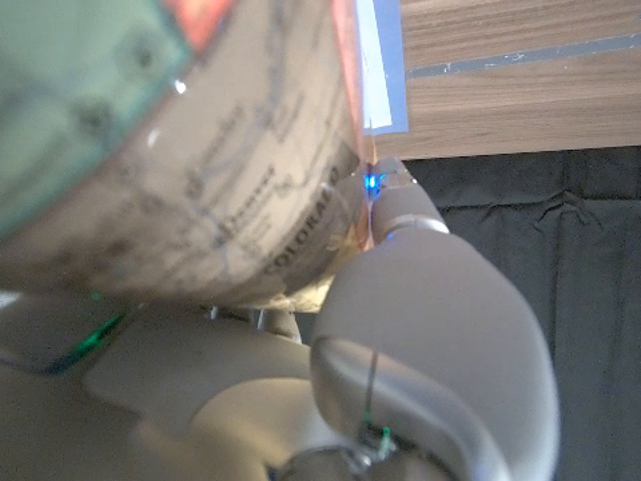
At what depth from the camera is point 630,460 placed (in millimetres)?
602

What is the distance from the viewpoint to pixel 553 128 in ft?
1.489

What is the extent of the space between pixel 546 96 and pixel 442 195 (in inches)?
10.80

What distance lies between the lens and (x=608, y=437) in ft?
1.998

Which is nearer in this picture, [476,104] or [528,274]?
[476,104]

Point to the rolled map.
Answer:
[126,148]

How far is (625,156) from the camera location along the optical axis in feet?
1.936

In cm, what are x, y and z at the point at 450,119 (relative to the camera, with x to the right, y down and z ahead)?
(17.3, -15.0, 42.1)

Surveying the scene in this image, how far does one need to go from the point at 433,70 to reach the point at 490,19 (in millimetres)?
64

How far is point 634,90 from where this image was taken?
367mm

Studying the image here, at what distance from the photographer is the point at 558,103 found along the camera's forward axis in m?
0.391

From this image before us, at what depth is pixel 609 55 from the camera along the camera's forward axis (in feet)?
1.013

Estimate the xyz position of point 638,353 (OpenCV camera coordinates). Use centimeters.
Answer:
(58.6, 19.5, 60.3)

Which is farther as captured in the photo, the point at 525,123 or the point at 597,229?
the point at 597,229

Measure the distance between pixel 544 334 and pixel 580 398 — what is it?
0.128m

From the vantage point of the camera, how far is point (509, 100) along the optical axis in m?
0.382

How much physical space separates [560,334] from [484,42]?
570mm
